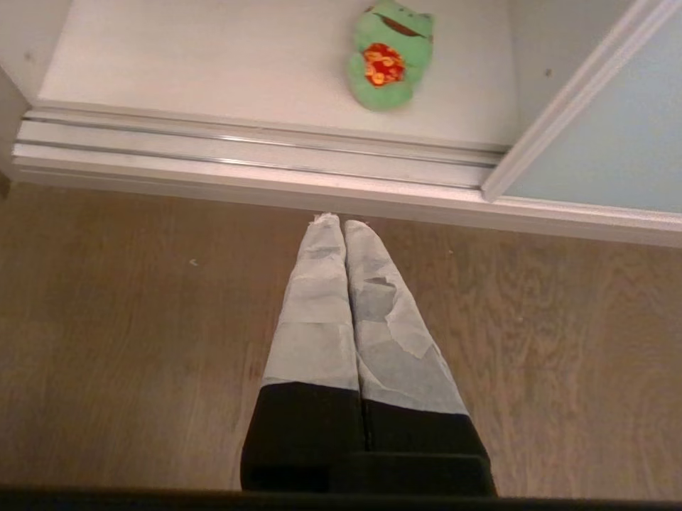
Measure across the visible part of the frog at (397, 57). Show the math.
Physical size ~ 11.4 cm
Edges: (354, 49), (429, 64)
Apparent size = sqrt((429 - 354)**2 + (64 - 49)**2) = 76 px
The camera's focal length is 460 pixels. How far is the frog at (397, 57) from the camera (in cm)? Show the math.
Distance from the camera = focal length * physical size / apparent size = 460 * 11.4 / 76 = 69.0 cm
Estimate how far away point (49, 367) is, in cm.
63.6
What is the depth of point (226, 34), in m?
0.74
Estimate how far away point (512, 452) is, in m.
0.62
